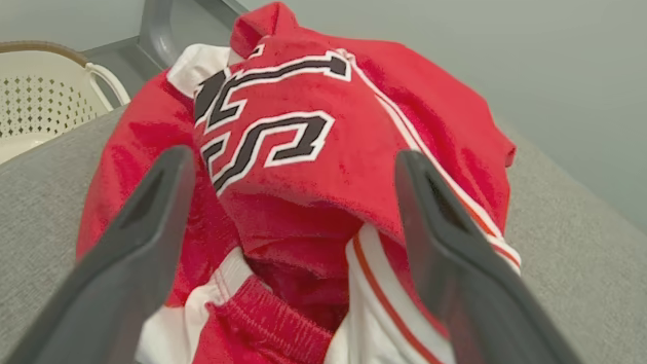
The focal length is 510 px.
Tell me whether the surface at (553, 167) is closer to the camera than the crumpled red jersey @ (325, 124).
No
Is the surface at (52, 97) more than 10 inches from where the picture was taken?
Yes
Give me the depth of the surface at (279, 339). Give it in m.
About 0.202 metres
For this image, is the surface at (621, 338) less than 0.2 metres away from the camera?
No
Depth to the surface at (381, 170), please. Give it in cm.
About 16.8 centimetres
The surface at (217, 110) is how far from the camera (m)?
About 0.197 metres
